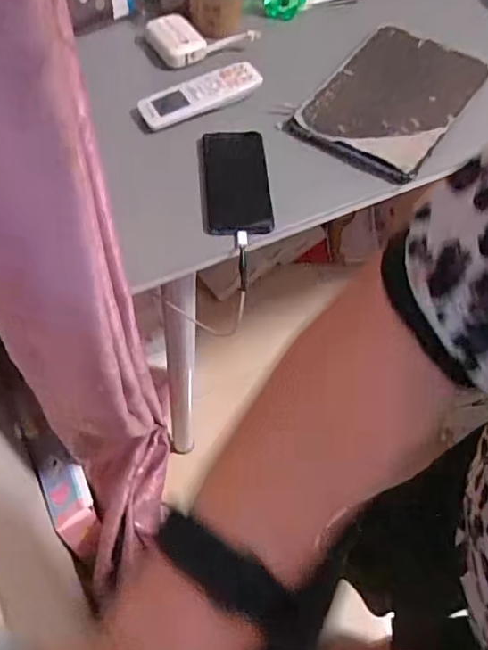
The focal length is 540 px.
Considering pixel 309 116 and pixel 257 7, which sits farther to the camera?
pixel 257 7

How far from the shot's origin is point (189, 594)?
0.227m

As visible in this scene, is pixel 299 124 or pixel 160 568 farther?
pixel 299 124

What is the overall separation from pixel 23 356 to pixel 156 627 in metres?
0.408

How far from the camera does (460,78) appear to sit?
31.51 inches

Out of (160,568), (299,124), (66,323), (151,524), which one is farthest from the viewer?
(151,524)

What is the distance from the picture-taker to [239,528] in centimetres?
25.0

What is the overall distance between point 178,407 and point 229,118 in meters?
0.598

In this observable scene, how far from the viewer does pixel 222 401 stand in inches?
54.04

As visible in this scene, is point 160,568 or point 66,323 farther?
point 66,323

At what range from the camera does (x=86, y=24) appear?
0.824 metres

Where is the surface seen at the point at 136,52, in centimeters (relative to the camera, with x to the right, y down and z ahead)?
(-16.8, -39.2, 85.7)

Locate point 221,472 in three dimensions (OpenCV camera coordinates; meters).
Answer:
(-0.013, 0.076, 0.263)

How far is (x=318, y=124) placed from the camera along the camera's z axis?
730mm

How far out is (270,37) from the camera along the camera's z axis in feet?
2.734

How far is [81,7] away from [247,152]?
1.159ft

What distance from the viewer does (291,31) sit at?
86.6 centimetres

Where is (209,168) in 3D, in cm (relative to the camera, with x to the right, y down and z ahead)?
(-4.8, -17.7, 67.3)

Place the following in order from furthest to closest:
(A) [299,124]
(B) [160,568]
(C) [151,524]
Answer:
(C) [151,524] > (A) [299,124] > (B) [160,568]

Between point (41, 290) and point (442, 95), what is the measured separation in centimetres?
58.8

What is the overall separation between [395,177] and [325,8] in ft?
1.165

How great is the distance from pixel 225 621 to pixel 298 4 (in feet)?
2.953

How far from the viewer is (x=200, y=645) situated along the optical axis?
0.219m
